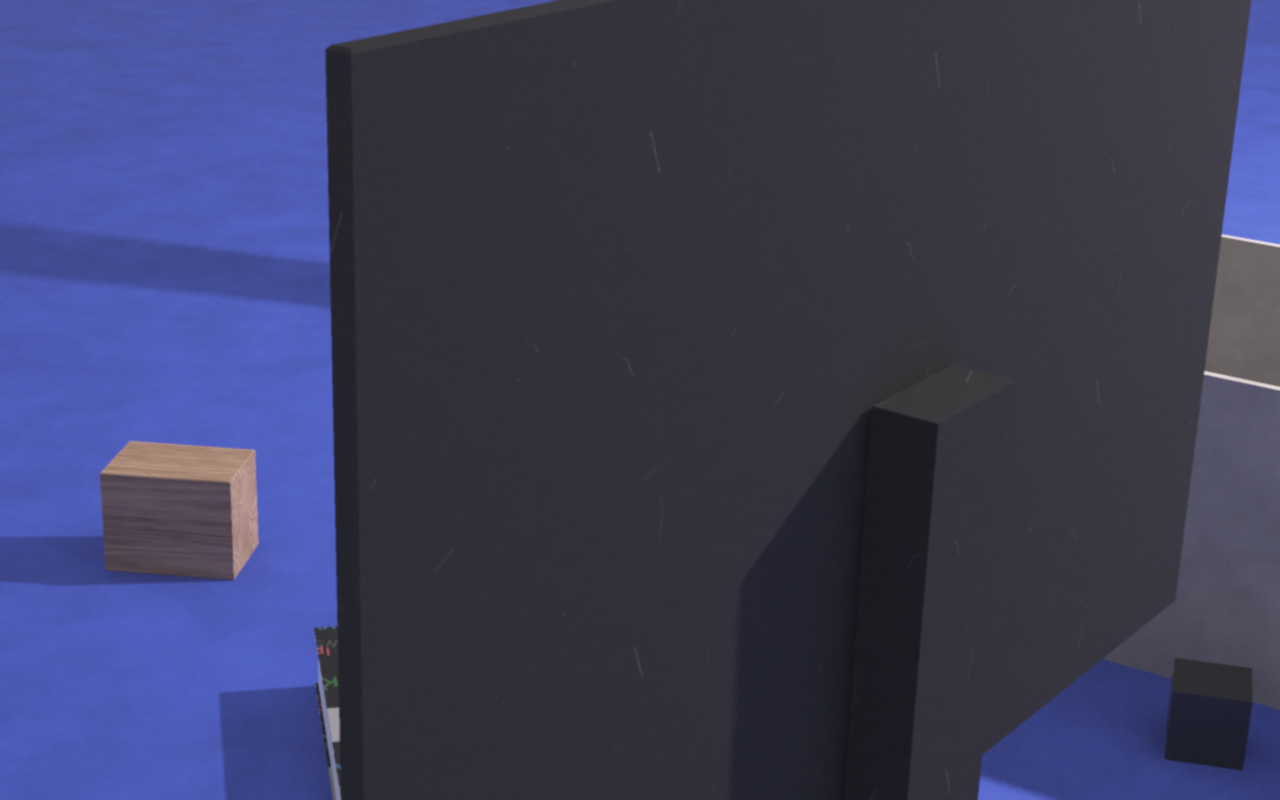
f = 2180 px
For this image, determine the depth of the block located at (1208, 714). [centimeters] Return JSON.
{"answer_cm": 105.7}

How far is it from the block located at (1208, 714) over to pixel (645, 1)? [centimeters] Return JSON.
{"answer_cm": 61.5}

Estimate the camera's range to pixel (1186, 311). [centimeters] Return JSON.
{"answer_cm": 93.4}

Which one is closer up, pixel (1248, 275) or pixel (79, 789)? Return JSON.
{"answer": "pixel (79, 789)"}

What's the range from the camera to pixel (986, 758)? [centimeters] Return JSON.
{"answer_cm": 106.7}

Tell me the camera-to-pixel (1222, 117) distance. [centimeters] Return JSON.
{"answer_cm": 91.6}

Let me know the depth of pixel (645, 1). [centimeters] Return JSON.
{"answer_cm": 57.0}

